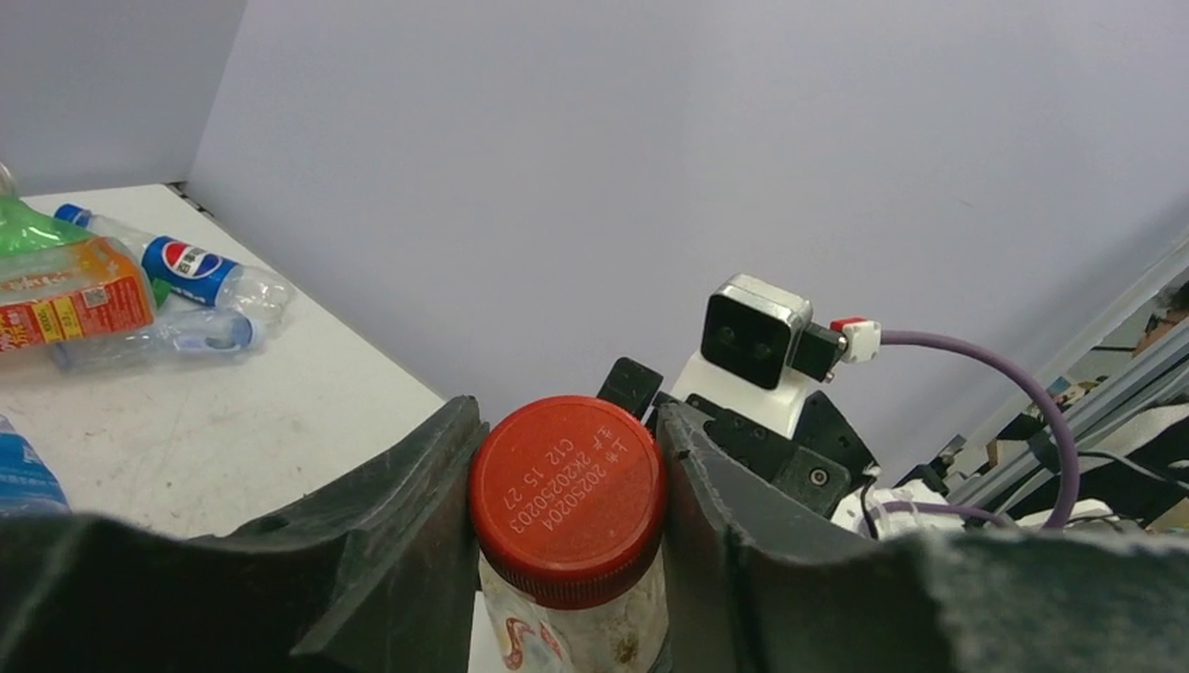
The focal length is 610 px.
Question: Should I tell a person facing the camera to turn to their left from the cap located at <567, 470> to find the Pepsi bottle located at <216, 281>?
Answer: no

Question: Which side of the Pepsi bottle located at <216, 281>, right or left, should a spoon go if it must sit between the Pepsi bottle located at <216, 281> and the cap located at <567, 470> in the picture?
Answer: right

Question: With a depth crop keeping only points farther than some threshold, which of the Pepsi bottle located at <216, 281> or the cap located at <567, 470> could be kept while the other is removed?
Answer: the Pepsi bottle

